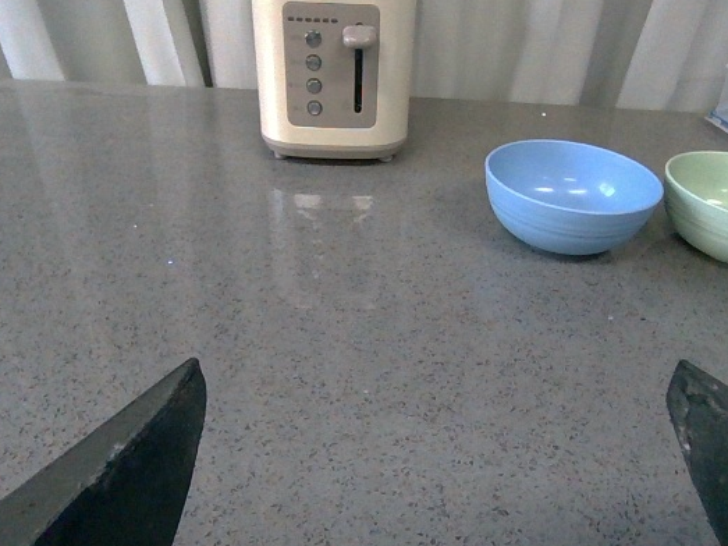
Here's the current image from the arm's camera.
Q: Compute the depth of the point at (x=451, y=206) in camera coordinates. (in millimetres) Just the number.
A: 493
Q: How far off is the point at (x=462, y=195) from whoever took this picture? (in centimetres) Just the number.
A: 51.2
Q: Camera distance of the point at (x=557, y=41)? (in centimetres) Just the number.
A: 72.3
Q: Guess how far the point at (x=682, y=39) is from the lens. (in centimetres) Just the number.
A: 71.7
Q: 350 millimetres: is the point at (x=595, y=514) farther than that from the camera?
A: no
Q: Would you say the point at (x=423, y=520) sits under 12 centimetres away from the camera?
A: no
